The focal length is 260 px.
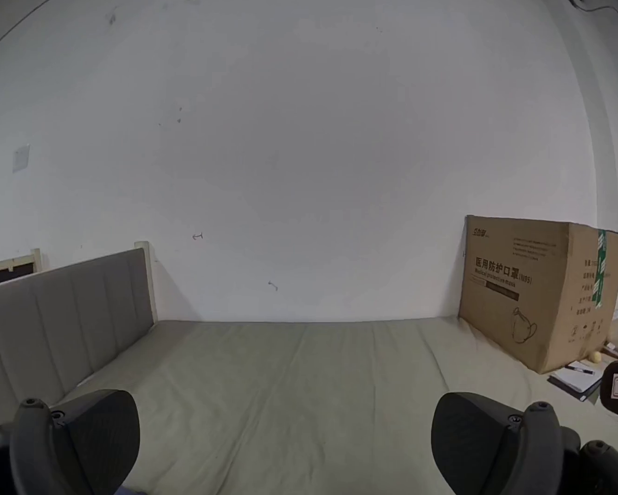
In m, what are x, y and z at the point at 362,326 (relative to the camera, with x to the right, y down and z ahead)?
(0.236, 0.340, 1.106)

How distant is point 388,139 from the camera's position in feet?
3.584

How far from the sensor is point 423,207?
1.138m

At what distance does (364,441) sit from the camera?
453 mm

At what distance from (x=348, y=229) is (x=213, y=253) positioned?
23.69 inches

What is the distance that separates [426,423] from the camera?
0.490 meters

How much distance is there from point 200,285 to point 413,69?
145.5cm

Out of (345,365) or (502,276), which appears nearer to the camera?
(345,365)

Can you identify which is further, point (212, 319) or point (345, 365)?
point (212, 319)

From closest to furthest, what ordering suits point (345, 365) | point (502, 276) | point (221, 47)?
point (345, 365)
point (502, 276)
point (221, 47)

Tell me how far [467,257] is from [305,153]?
90.5 centimetres

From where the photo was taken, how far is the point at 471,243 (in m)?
1.123

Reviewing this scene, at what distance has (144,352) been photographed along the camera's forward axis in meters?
0.781

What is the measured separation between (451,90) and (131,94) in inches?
63.26

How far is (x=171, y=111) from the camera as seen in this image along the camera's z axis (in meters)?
1.033

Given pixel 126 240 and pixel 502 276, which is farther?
pixel 126 240

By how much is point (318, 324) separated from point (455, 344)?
58.8 cm

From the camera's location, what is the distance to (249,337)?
3.205 feet

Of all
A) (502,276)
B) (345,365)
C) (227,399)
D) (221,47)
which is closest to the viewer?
(227,399)

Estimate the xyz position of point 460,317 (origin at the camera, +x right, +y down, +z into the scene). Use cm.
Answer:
(76.4, 33.5, 115.2)

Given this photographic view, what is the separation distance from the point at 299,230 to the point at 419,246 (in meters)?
0.554

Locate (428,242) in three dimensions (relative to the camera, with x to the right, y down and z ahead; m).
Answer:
(0.555, -0.029, 1.158)

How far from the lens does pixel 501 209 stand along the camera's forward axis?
1135 mm
